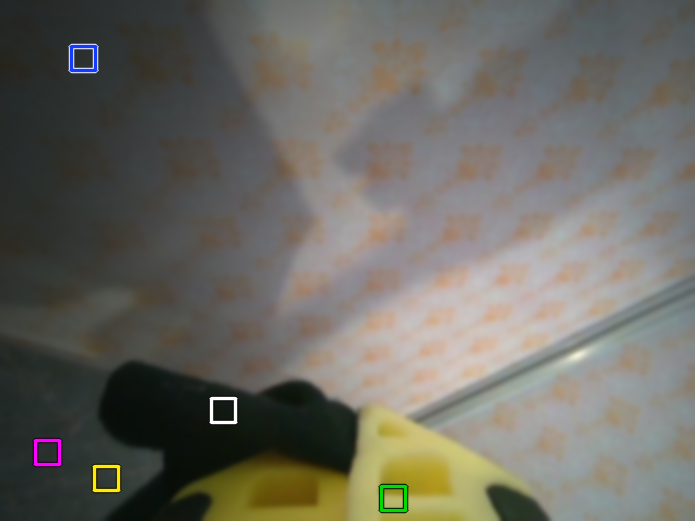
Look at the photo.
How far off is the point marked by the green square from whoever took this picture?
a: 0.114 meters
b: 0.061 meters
b
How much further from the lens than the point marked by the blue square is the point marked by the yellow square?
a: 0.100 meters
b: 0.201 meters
b
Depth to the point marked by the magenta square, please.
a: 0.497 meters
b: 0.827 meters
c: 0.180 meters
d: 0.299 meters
a
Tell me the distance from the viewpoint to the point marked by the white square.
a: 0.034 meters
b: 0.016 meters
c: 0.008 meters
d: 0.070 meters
d
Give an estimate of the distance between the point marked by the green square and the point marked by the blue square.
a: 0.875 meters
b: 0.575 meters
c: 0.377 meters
c
